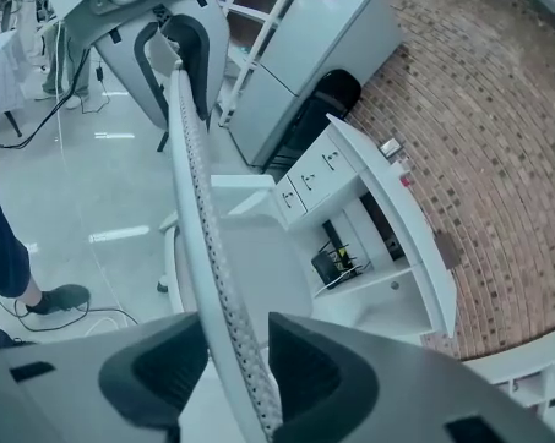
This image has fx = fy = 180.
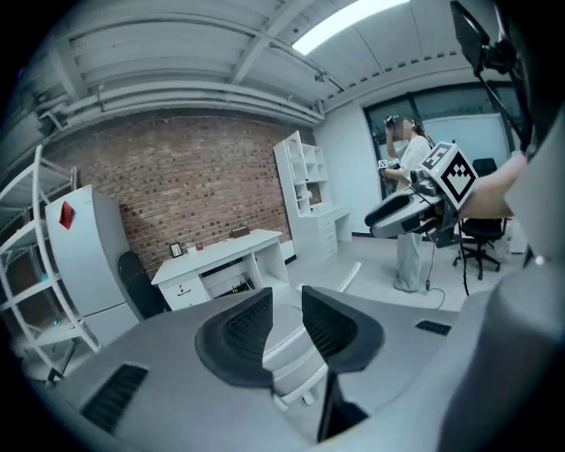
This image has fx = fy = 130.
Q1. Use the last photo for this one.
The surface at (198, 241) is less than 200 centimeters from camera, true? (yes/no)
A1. yes

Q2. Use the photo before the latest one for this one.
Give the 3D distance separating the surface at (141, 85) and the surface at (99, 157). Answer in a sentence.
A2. A string stretched from the surface at (141, 85) to the surface at (99, 157) would measure 119.4 centimeters.

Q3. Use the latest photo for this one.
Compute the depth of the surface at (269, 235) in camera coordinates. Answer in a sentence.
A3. The camera depth at the surface at (269, 235) is 134.4 centimeters.

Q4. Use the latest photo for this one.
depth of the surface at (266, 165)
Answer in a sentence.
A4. Looking through the camera, the surface at (266, 165) is about 187.3 centimeters away.

